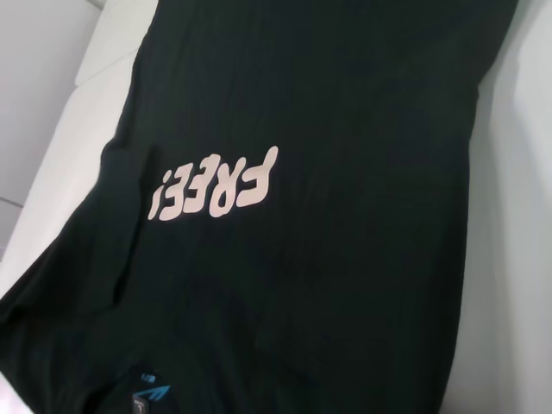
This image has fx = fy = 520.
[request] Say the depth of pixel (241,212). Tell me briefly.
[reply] Looks like 375 millimetres.
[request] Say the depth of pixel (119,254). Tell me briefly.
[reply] Looks like 485 millimetres.
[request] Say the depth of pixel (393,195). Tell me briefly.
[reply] Looks like 281 millimetres.
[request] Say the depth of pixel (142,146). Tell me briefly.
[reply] Looks like 542 millimetres.
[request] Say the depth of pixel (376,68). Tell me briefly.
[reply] Looks like 331 millimetres.
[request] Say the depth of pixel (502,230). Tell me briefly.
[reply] Looks like 230 millimetres.
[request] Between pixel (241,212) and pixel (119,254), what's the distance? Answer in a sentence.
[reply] I'd say 168 millimetres.
